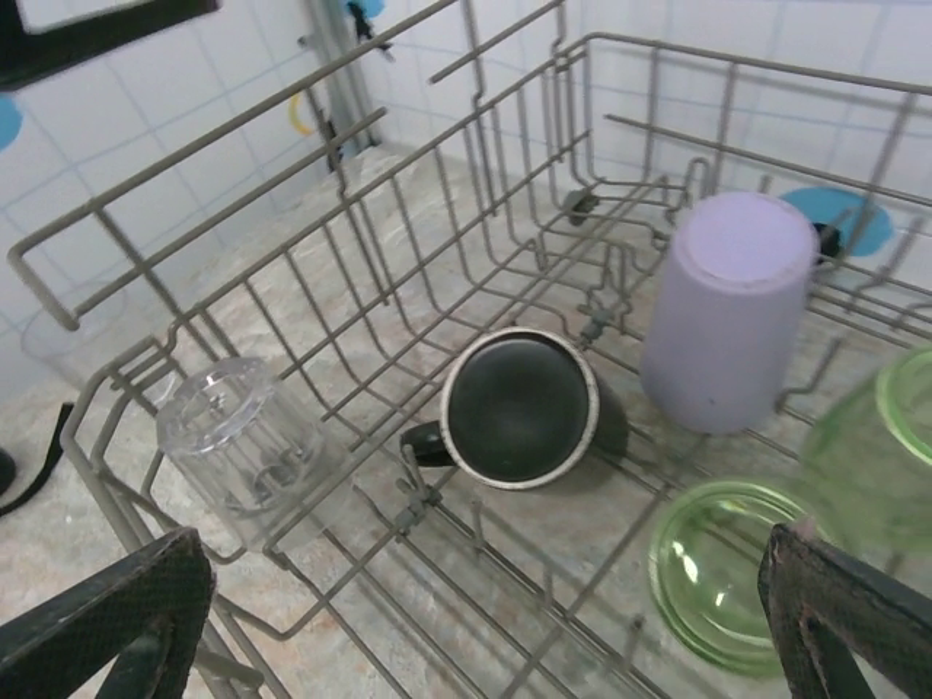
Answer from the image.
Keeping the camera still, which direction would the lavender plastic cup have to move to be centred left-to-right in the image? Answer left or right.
left

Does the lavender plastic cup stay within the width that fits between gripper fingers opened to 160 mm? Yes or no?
Yes

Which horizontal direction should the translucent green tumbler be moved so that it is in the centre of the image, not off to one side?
left

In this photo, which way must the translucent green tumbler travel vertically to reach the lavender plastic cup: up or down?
up

